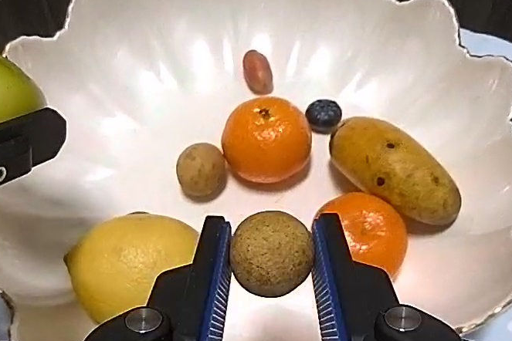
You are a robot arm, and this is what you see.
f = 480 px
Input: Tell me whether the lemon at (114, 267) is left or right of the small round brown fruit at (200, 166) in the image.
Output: left
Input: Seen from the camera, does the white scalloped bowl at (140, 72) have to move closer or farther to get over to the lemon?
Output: closer
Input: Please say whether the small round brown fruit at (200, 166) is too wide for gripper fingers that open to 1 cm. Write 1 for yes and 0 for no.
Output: 1
